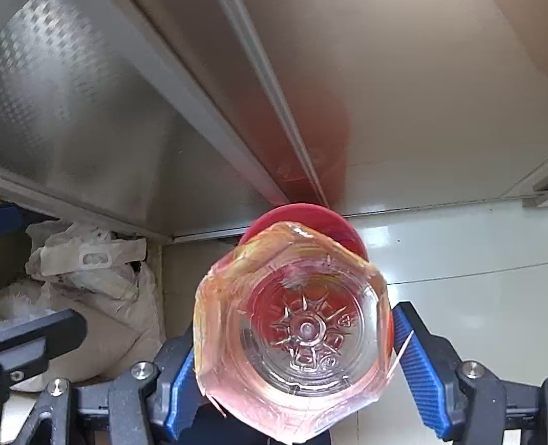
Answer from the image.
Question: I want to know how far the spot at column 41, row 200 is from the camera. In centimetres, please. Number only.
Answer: 39.0

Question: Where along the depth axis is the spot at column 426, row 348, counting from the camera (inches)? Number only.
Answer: 3.0

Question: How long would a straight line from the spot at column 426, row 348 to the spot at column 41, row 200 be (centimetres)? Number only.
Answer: 52.1

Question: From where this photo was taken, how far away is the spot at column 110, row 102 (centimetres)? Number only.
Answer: 20.5

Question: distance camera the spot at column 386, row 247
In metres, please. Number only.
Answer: 0.653

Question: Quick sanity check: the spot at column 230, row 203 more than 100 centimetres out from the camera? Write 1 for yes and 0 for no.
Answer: 0

